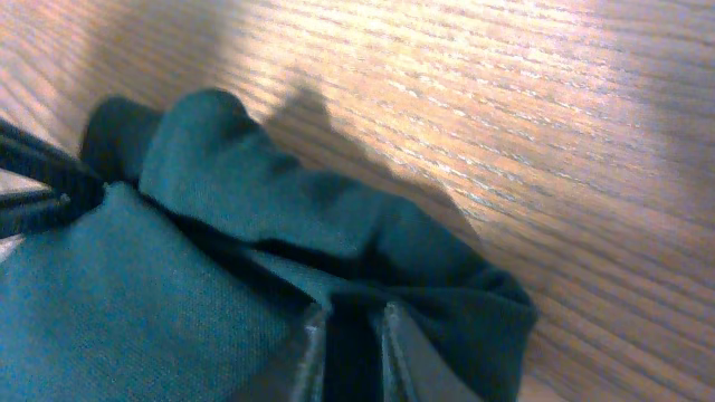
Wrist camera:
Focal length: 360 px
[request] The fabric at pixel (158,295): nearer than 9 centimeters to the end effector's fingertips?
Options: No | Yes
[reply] Yes
